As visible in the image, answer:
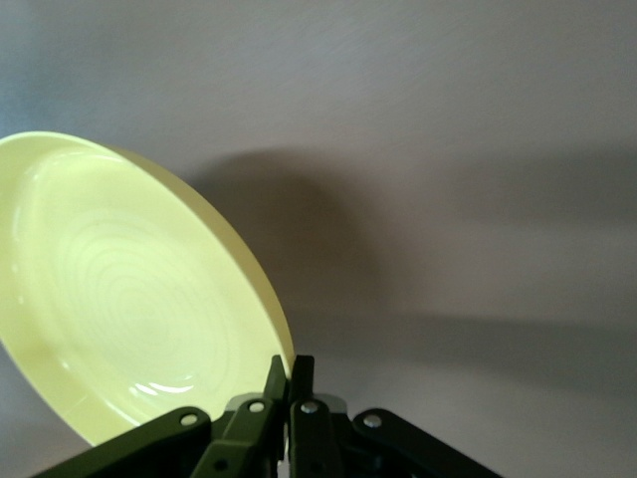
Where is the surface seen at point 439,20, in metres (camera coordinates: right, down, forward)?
(0.048, -0.089, 0.155)

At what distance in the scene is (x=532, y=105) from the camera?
5.98 inches

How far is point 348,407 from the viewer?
0.783 ft

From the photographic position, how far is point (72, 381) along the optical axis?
8.46 inches

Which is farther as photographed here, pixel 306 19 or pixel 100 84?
pixel 100 84

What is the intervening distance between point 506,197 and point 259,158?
123 millimetres

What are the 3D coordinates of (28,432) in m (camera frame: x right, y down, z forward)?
(-0.307, 0.201, 0.401)

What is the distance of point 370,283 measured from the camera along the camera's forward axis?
205mm

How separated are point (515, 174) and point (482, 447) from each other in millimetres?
151

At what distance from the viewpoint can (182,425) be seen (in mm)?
107

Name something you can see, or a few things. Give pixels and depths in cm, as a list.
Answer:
- plate [129,289]: 18.7 cm

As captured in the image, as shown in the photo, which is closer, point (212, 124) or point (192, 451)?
point (192, 451)

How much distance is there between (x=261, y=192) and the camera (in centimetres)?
21.2

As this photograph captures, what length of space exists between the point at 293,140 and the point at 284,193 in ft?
0.093

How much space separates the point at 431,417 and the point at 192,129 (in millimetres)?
212

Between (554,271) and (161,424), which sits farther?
(554,271)

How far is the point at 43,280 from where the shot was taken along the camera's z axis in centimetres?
20.2

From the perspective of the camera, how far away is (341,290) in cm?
21.3
